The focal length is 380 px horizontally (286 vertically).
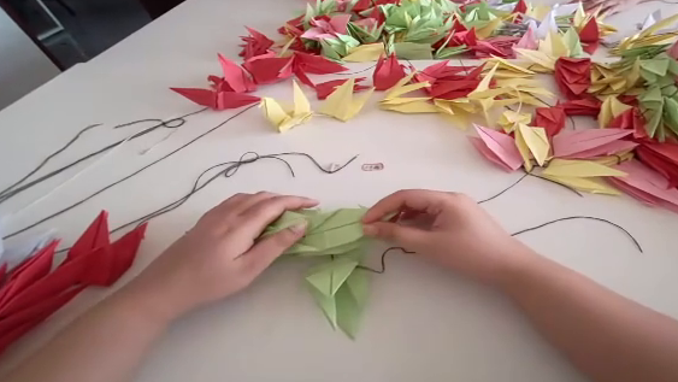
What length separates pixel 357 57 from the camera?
53.1cm

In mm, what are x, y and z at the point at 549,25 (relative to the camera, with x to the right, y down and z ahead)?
(322, -335, 490)

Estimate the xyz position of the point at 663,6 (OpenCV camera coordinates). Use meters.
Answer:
(0.662, -0.492, 0.599)

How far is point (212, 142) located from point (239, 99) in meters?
0.09

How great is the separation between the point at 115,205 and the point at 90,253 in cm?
7.8

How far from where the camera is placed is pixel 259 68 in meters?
0.50

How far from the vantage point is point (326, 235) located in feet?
1.02

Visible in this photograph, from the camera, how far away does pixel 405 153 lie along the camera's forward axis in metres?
0.40

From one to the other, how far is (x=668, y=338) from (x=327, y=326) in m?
0.20

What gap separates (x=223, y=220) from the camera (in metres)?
0.31

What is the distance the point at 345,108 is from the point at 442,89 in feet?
0.43

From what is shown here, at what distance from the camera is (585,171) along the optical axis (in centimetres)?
32.2

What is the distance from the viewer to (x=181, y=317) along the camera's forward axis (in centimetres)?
28.5

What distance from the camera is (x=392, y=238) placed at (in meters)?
0.28

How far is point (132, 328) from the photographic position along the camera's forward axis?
285mm

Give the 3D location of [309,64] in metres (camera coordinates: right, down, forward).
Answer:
(-0.043, -0.240, 0.526)
